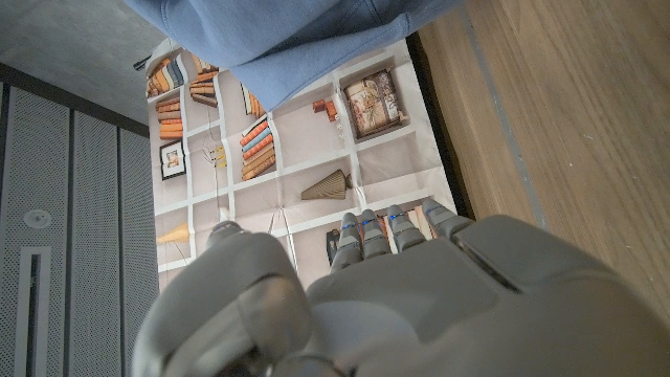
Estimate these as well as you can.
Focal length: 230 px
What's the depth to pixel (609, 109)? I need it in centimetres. 16.7 cm
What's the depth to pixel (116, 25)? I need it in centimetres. 93.1 cm
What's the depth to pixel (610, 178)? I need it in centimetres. 17.8 cm
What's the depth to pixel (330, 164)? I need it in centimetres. 59.5 cm
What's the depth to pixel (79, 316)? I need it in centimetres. 100.3 cm
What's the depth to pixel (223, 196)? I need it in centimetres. 65.7 cm
